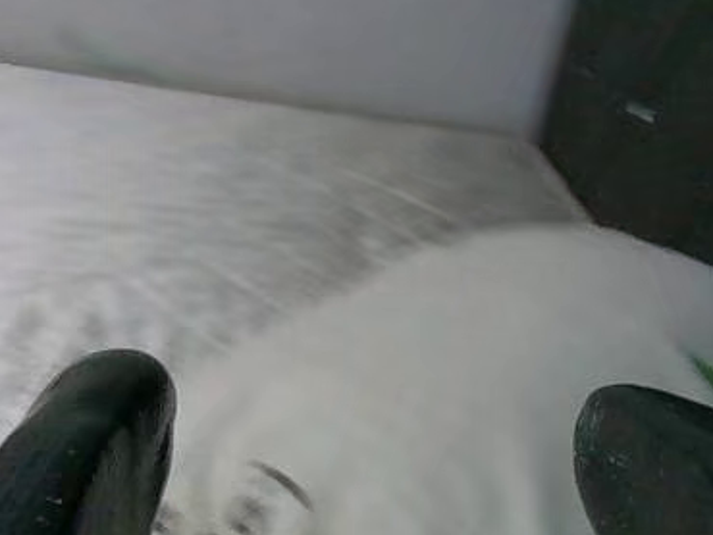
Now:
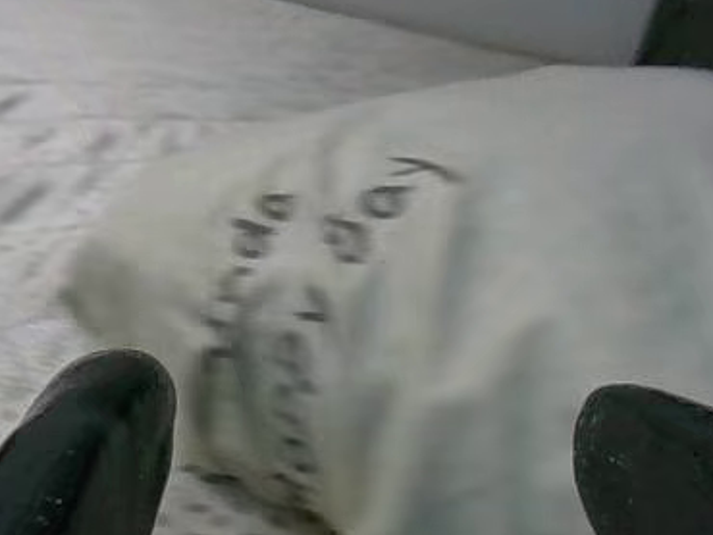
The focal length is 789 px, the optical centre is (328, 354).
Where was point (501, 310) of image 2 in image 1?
out of view
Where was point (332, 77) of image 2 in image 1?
[246, 193]
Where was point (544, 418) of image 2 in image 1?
out of view
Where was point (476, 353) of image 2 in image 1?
out of view
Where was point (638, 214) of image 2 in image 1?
[455, 522]
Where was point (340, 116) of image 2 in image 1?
[215, 414]
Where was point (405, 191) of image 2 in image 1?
[266, 512]
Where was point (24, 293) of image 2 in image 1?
out of view
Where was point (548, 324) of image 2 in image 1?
out of view
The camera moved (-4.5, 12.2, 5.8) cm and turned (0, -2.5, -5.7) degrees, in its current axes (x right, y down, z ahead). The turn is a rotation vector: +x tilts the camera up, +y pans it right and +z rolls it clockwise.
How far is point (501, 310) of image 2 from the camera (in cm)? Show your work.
Match in image 1: out of view, so can't triangulate
Depth by eye ≈ 24.0 cm
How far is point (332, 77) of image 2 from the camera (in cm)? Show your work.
Match in image 1: (246, 193)
Lens distortion: small
Without the rotation = (246, 193) rotated by (0, 2.5, 5.7) degrees = (297, 188)
Parallax in y = 188 − 77 = 111 px
Pixels from centre = 188 − 354 = -166 px
Depth = (focal length × move down − pixels from centre × move ahead) / parallax = (789 × 12.2 − (-166) × 5.8) / 111 = (9625.8 − (-962.8)) / 111 = 10588.6 / 111 = 95.4 cm
